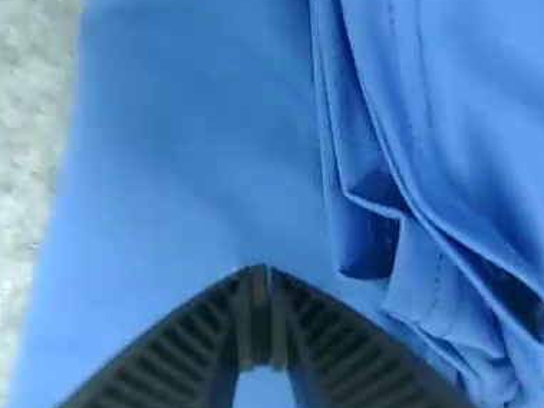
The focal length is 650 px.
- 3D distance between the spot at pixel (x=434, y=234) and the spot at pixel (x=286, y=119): 5cm
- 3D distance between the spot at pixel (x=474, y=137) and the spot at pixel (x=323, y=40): 4cm
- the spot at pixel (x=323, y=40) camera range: 14cm
